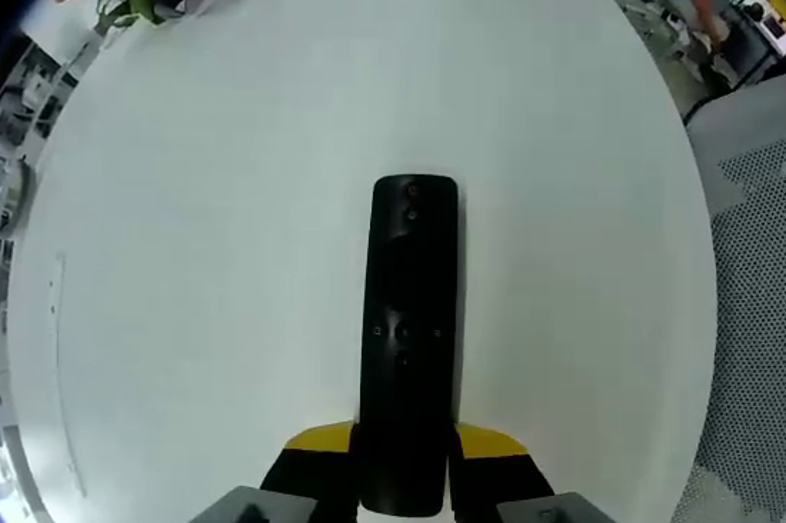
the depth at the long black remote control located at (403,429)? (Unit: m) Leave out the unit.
0.102
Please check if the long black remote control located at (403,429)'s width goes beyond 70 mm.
No.
